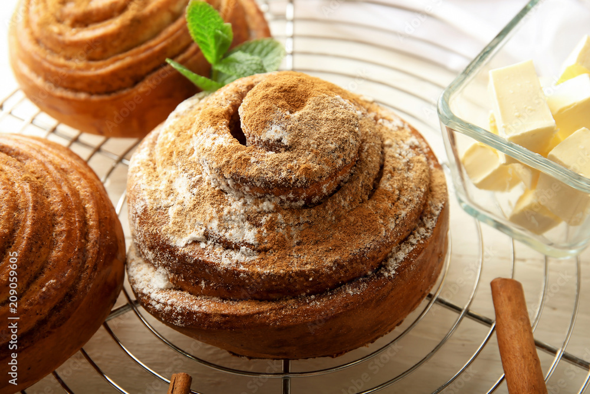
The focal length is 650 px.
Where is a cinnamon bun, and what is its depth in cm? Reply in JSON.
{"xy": [285, 218], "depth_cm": 19.9}
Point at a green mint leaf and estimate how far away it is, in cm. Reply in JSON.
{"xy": [263, 52], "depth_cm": 27.0}
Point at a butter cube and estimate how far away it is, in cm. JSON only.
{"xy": [521, 106], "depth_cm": 22.7}
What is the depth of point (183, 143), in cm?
21.4
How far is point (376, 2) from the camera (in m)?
0.334
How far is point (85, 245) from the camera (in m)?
0.211
